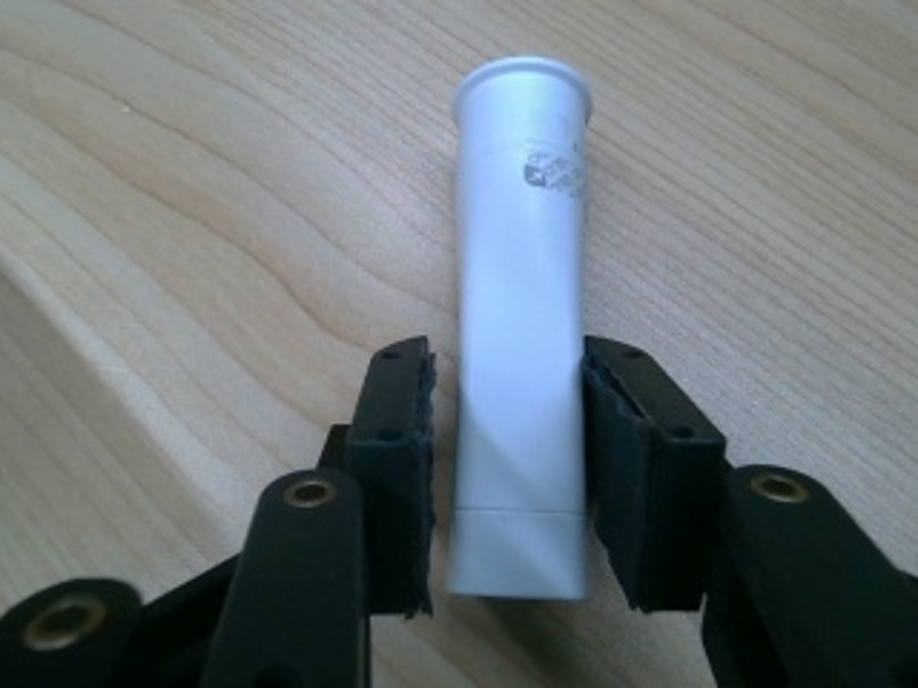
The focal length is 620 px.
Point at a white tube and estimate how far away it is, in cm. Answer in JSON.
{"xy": [523, 107], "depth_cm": 10.5}
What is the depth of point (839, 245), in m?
0.123
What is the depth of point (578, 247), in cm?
10.0
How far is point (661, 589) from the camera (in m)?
0.073
